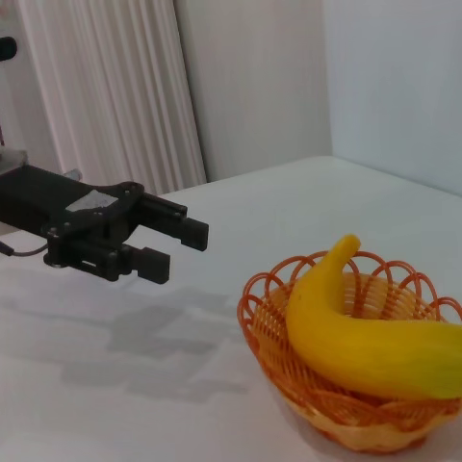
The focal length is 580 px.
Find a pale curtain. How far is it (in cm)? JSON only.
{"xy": [107, 86], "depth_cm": 154.7}
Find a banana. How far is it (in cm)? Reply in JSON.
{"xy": [376, 347], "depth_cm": 27.6}
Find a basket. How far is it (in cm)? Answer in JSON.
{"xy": [279, 298], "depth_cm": 39.4}
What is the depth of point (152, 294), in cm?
49.0
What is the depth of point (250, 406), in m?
0.340
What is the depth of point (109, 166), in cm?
162.8
